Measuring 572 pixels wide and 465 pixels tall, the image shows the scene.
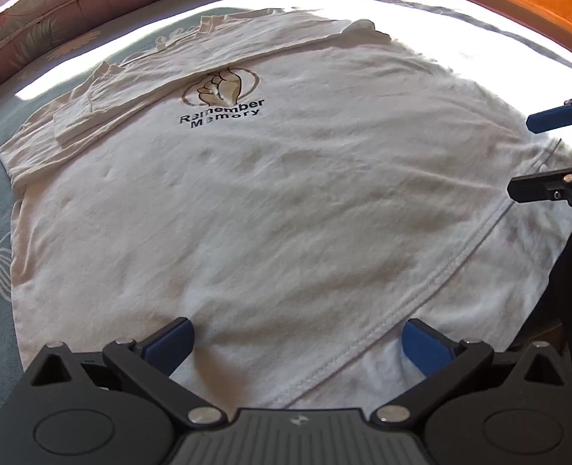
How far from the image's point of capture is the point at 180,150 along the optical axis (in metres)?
0.231

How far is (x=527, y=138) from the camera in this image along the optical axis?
228 millimetres

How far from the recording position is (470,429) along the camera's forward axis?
4.7 centimetres

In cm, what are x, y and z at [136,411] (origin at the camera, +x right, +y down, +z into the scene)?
(-3.3, 3.8, 5.7)

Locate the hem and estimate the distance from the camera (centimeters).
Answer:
(388, 324), 14.7 centimeters

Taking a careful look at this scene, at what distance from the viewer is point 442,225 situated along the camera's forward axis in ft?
0.586

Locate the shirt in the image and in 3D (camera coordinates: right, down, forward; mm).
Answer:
(259, 195), at (-17, -23, 196)

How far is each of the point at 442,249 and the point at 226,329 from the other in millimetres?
127

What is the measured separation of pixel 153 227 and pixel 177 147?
0.251ft

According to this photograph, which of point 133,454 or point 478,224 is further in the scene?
point 478,224

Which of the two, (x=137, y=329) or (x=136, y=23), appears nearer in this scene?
(x=137, y=329)

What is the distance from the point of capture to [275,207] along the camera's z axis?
0.625ft

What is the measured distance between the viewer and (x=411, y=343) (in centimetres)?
12.7

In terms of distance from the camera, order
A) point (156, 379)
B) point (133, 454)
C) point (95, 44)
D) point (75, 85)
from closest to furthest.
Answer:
1. point (133, 454)
2. point (156, 379)
3. point (75, 85)
4. point (95, 44)

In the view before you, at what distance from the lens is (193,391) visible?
13.3 cm

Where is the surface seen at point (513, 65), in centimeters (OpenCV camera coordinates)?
(31.8, -24.3, 32.3)

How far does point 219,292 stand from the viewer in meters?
0.162

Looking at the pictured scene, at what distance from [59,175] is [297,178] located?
0.704 feet

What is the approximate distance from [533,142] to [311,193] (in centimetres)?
22.4
